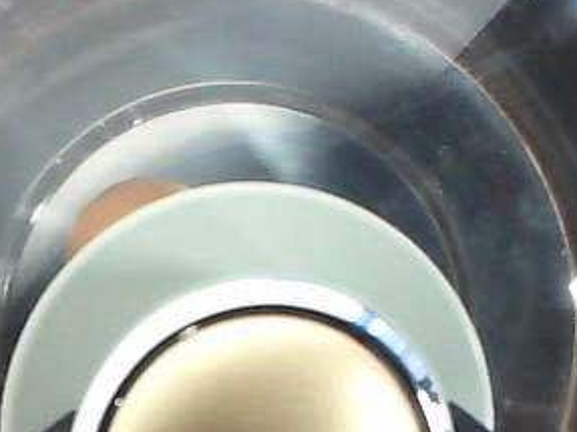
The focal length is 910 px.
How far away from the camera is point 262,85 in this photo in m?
0.270

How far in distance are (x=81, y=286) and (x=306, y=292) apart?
1.57 inches

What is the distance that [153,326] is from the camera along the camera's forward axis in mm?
107

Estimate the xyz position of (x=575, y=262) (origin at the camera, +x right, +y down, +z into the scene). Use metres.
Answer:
(0.080, 0.013, 0.255)

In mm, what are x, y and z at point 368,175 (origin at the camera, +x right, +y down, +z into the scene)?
(24, -12, 277)

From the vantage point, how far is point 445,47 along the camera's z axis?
0.254 m

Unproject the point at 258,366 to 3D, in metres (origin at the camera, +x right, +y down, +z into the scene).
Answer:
(-0.004, 0.018, 0.107)

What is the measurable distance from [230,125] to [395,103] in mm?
50

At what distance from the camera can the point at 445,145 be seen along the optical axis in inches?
10.56

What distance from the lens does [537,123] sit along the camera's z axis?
24.7 cm

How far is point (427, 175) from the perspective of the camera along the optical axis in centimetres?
27.3

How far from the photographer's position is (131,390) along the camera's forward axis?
0.348 feet

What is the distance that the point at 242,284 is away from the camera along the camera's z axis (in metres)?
0.108

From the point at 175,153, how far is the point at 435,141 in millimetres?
77

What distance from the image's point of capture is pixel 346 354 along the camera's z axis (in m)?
0.107

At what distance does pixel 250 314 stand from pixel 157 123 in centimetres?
17.0

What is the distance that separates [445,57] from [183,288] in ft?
0.488

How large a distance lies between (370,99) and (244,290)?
170 mm
